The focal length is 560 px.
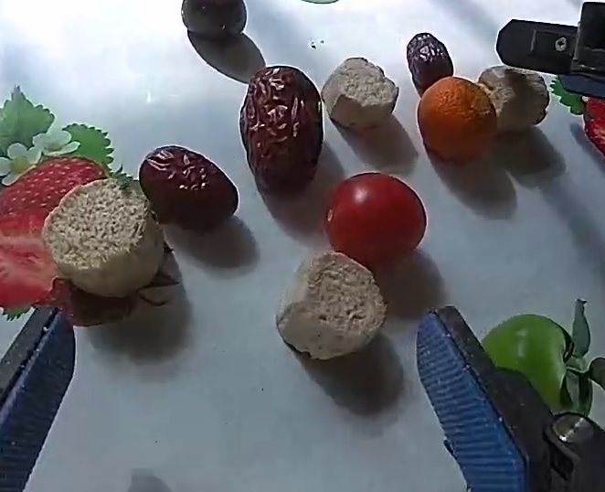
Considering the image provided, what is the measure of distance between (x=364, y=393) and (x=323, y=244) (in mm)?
51

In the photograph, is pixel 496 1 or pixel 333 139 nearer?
pixel 333 139

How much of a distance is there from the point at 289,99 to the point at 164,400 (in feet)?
0.333

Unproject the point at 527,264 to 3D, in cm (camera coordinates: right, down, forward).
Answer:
(8.5, 0.9, 20.0)

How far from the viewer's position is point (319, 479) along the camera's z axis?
14.8cm

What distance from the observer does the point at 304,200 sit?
19.2 centimetres

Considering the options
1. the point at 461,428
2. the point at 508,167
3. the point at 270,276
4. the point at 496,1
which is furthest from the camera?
the point at 496,1

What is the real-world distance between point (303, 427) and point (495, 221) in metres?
0.108

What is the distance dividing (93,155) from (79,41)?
0.059 metres

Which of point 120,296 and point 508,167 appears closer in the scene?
point 120,296

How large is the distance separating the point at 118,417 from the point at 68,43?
0.482 feet

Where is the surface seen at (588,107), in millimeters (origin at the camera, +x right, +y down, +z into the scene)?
(148, -65, 256)

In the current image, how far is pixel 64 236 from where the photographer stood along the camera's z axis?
14.4 cm

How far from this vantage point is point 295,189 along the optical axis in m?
0.189

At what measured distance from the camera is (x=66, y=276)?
159 mm

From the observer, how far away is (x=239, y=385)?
0.157 meters

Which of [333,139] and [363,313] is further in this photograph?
[333,139]

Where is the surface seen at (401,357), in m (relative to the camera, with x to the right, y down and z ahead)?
(0.031, 0.035, 0.172)

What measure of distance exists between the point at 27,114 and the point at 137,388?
106 millimetres

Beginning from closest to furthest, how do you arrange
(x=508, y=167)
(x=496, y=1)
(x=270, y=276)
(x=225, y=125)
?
(x=270, y=276), (x=225, y=125), (x=508, y=167), (x=496, y=1)

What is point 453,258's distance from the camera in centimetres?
19.4

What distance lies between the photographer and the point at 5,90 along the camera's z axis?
0.602 ft

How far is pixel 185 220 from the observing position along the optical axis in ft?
0.554
